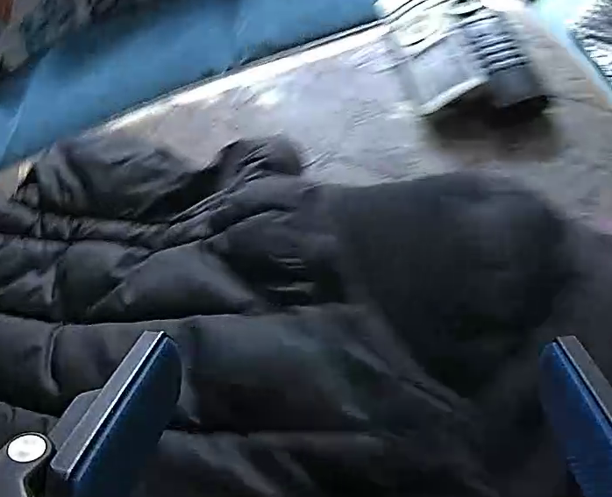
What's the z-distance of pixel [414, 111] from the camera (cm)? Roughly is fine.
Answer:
About 35 cm.
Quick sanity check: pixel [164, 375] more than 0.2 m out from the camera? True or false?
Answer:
False.
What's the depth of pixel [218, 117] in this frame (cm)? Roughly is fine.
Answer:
About 39 cm.
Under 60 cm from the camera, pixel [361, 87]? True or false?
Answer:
True.
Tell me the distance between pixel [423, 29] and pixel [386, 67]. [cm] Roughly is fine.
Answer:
About 4 cm.
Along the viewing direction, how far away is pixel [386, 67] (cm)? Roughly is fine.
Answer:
About 39 cm.
